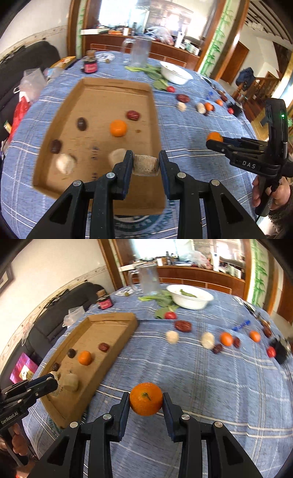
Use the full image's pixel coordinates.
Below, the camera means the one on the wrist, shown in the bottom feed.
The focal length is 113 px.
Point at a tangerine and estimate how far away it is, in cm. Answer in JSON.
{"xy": [146, 398], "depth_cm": 10.1}
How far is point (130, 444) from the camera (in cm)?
13.8
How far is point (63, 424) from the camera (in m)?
0.141
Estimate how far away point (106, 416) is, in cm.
7.6
